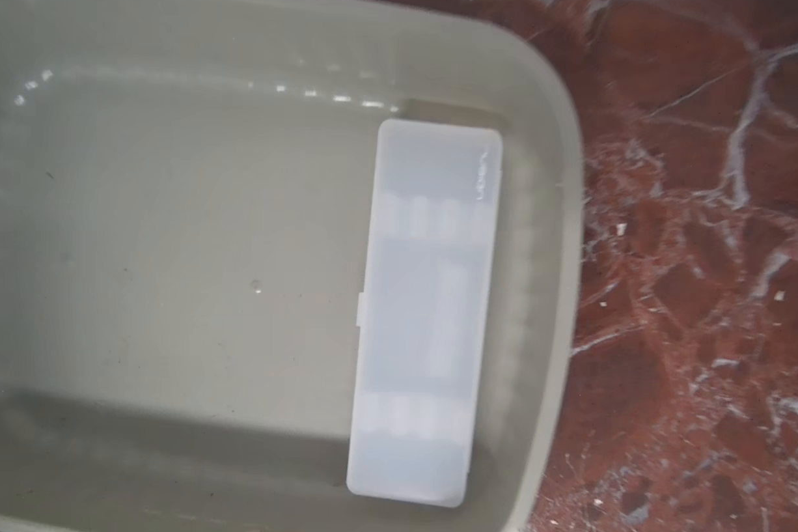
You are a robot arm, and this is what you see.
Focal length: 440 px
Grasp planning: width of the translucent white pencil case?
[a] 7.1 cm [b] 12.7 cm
[a]
